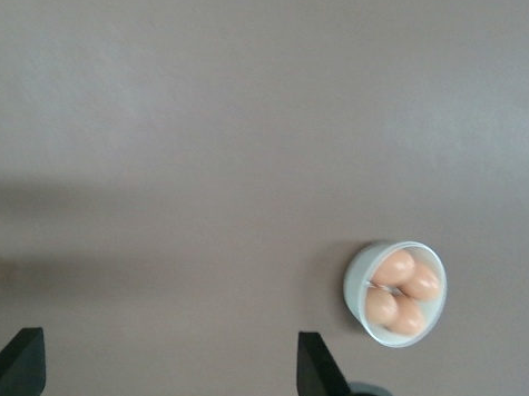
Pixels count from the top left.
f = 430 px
To push the egg at (397,269) off the farther of the photo's left and right edges, which side of it do I poke, left or right? Answer: right
Stitching this image onto the right end of a panorama, would the egg at (397,269) sit nearer the stitch line than the far edge? Answer: no
If a slot were cut just big enough for the white bowl at (362,267) to pass through lying flat, could the egg at (397,269) also pass through it? Answer: yes
